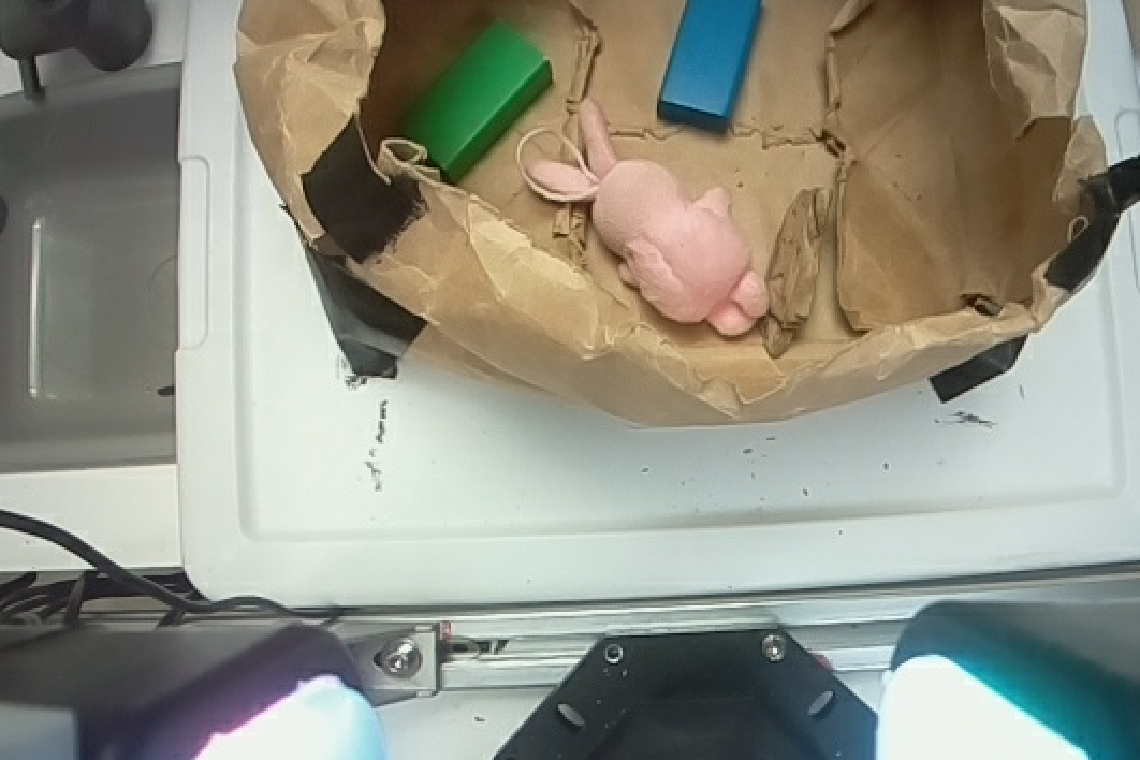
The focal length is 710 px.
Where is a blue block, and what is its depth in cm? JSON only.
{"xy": [713, 48], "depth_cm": 27.9}
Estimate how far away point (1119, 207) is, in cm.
16.6
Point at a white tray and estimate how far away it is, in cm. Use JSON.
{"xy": [705, 477], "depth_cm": 28.4}
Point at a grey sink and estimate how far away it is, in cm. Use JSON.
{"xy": [59, 280], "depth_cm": 30.2}
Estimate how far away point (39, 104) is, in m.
0.306
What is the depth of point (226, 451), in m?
0.287
